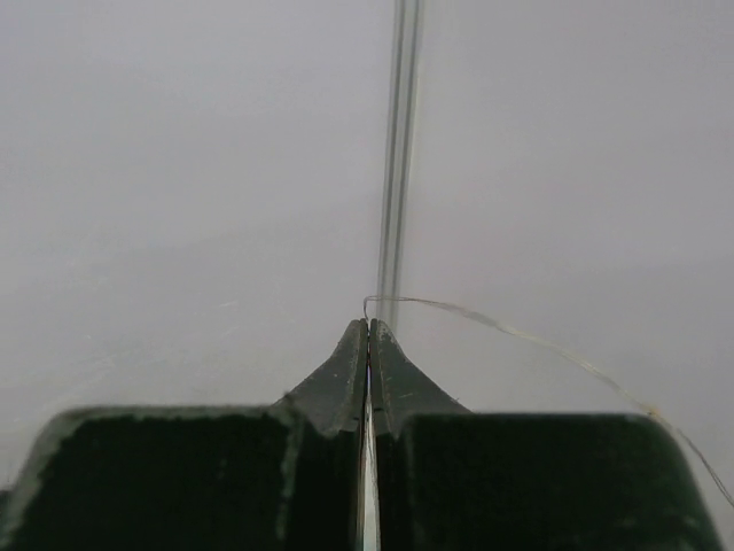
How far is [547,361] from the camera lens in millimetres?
677

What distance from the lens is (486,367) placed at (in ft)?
2.519

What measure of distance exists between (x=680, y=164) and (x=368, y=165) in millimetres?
433

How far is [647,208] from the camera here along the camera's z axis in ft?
1.714

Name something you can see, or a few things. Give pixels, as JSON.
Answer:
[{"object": "thin wire", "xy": [516, 333]}]

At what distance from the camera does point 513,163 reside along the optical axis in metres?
0.627

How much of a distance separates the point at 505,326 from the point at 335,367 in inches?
25.87

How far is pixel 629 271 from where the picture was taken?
1.827 ft

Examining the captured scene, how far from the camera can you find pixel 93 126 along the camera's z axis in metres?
0.455

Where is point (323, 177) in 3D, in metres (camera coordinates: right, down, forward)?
(-0.073, -0.154, 0.686)

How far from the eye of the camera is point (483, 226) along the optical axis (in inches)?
27.29

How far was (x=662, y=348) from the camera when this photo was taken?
1.816ft

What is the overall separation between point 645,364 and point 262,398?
0.581 metres

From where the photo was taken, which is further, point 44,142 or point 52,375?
point 52,375

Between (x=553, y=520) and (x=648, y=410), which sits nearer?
(x=553, y=520)

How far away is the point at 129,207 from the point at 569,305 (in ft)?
1.899

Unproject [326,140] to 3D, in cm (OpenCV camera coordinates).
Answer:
(-6.8, -20.4, 66.3)

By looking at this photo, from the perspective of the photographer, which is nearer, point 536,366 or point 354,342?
point 354,342
